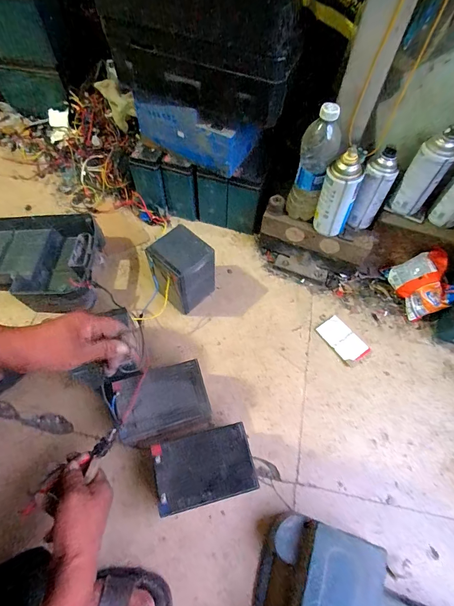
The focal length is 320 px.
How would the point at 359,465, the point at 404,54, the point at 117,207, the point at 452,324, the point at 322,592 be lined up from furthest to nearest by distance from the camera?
1. the point at 117,207
2. the point at 452,324
3. the point at 359,465
4. the point at 404,54
5. the point at 322,592

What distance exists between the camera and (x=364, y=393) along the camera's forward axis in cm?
64.3

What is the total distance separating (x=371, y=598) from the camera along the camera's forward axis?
1.432 feet

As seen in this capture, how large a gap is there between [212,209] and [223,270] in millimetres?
155

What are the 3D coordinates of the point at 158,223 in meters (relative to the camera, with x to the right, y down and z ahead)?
(-0.174, -0.200, 0.819)

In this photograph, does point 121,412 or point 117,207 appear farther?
point 117,207

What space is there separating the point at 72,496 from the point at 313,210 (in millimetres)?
647

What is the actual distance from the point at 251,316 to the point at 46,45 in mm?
925

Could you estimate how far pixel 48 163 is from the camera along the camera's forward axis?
2.988 ft

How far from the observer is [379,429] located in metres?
0.613

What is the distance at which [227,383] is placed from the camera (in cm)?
64.5

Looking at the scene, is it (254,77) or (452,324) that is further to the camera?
(452,324)

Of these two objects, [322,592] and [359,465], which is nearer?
[322,592]

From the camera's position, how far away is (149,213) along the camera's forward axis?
0.833m

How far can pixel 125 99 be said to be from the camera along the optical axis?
0.849 m

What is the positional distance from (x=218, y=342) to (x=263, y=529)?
1.106ft

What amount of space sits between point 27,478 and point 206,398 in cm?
34.4

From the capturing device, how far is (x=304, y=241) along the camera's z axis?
72.9 cm

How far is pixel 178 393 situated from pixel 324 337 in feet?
1.127

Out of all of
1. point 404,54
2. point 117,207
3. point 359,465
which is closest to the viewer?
point 404,54

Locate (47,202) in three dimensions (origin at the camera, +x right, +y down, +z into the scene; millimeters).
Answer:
(-475, -266, 860)

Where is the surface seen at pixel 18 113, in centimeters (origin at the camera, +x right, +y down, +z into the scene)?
(-63.8, -57.9, 99.0)

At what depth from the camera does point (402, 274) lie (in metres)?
0.722
